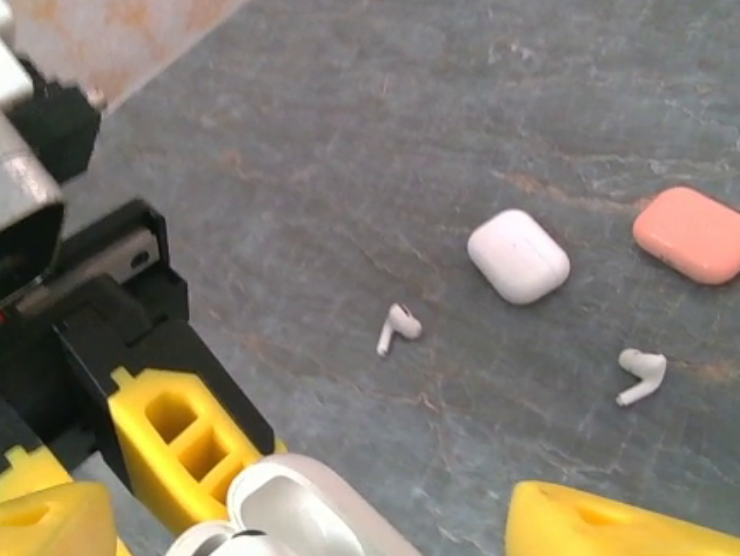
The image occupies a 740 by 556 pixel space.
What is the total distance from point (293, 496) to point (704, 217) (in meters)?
0.335

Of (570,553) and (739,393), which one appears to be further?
(739,393)

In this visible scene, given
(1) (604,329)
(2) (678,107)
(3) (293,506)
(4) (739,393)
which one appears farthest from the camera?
(2) (678,107)

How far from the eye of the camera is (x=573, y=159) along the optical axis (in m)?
0.456

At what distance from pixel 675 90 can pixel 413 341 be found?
0.245 metres

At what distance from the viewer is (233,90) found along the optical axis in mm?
603

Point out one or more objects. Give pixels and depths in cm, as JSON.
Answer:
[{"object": "closed white case", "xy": [518, 255], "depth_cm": 40.5}, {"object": "salmon-pink case", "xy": [696, 233], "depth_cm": 38.3}]

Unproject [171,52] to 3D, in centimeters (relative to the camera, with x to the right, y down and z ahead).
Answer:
(-22.7, -25.7, 74.2)

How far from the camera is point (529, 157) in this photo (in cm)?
46.6

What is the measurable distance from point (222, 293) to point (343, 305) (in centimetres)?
9.5

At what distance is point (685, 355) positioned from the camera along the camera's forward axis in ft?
1.213

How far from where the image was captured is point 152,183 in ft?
1.858

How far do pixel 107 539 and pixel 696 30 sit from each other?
0.519m

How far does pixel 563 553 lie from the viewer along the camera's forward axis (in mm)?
78

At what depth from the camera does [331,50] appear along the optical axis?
590 mm

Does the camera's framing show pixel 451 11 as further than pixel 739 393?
Yes

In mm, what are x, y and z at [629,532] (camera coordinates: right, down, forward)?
(28, 28, 78)

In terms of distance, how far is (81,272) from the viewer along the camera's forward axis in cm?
16.0
